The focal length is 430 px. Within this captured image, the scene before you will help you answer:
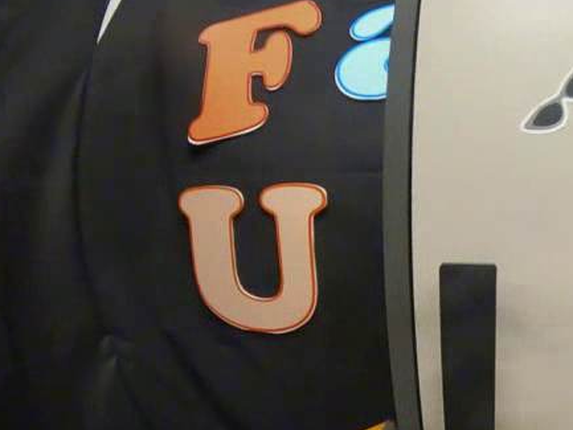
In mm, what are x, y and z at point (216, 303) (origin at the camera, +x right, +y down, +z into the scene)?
(-131, 165, 742)

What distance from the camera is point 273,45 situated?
0.713 m

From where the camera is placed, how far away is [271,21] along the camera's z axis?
2.380 feet

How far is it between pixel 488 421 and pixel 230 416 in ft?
2.202

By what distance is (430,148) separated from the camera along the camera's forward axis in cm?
21.9

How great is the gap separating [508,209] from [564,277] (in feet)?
0.169

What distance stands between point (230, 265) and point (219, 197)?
0.406 ft

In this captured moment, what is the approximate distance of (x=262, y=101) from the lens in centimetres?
70.1

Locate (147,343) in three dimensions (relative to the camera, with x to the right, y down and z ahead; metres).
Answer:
(-0.312, 0.271, 0.832)

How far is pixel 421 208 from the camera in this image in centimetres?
22.3

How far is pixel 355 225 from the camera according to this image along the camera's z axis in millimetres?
617

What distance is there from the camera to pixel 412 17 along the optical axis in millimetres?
225

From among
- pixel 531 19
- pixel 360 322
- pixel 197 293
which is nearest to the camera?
pixel 531 19

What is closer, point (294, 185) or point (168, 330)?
point (294, 185)

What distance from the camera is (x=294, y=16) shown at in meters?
0.709

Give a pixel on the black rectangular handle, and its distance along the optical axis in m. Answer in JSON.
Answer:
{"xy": [466, 363], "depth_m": 0.217}

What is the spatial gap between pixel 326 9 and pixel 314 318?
582 millimetres

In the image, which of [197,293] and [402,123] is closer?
[402,123]
